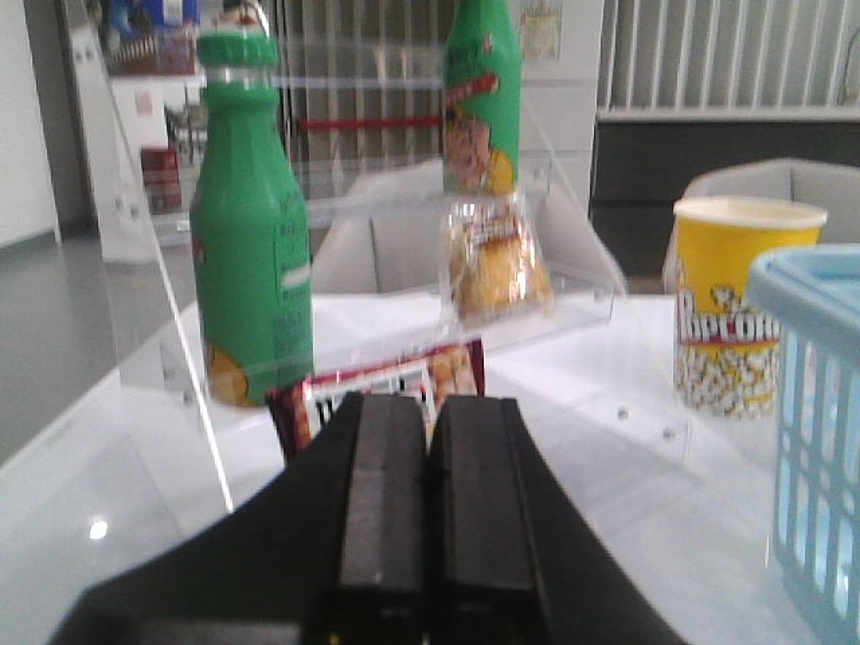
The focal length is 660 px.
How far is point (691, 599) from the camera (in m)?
0.38
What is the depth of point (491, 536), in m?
0.08
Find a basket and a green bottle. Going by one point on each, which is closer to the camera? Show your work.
Basket: at (808, 285), depth ~ 32.0 cm
Green bottle: at (249, 211), depth ~ 35.5 cm
Depths: 32.0 < 35.5
Answer: basket
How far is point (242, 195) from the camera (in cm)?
35.4
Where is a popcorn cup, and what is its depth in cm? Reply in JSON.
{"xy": [727, 339], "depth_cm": 56.8}
